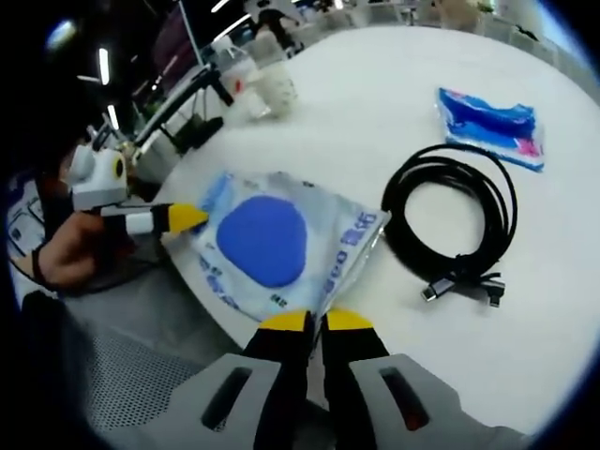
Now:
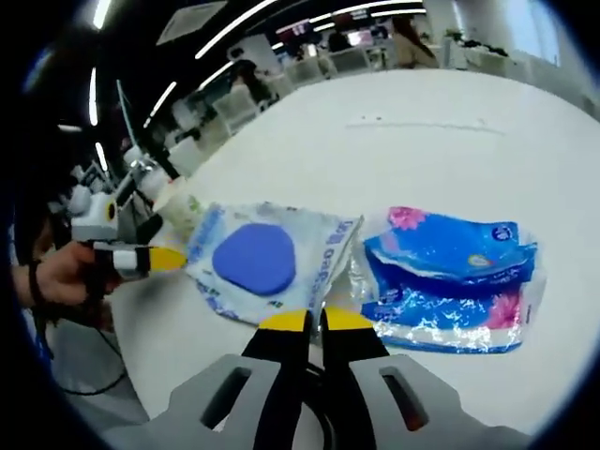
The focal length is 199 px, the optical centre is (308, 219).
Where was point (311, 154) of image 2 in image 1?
[386, 65]
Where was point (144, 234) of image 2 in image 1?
[202, 135]
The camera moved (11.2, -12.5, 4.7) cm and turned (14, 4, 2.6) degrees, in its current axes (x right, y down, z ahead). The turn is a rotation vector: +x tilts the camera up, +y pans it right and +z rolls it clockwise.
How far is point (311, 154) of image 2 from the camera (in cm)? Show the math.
Same point in image 1: (386, 65)
Lens distortion: too large to triangulate
Estimated depth ≈ 30.2 cm
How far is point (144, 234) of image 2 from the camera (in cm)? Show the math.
Same point in image 1: (202, 135)
Lens distortion: too large to triangulate
Estimated depth ≈ 35.7 cm
